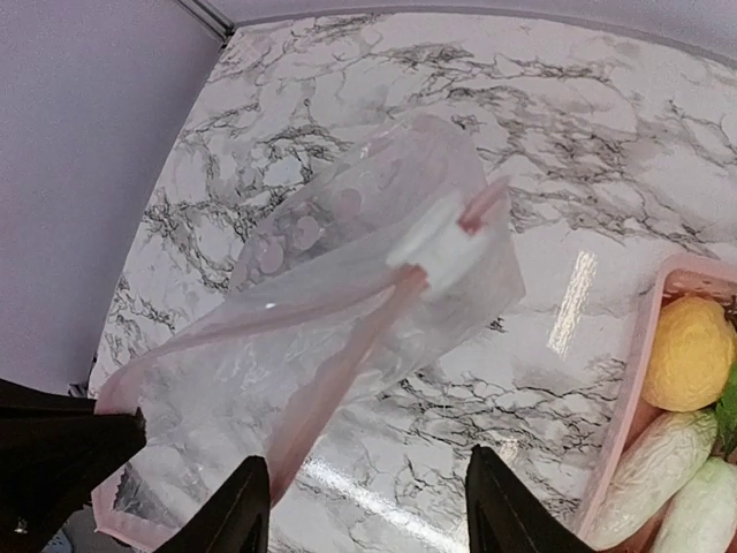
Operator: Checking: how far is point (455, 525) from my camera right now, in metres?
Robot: 0.276 m, roughly.
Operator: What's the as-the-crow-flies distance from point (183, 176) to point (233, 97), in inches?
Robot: Just about 5.4 in.
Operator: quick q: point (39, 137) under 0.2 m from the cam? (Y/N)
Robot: N
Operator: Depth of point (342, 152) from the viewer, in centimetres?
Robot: Roughly 40.8 cm from the viewpoint.
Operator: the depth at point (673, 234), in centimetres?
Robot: I'd estimate 24.7 cm.
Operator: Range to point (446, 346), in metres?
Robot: Roughly 0.317 m from the viewpoint.
